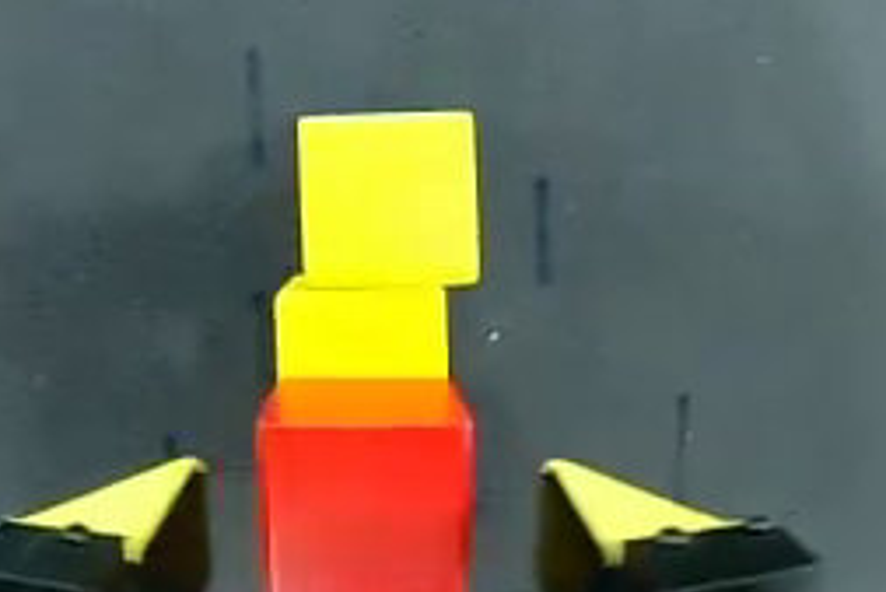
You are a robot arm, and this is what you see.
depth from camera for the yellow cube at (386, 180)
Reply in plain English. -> Around 12.7 centimetres.
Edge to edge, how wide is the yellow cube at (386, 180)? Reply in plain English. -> About 3.0 centimetres, judging by the image.
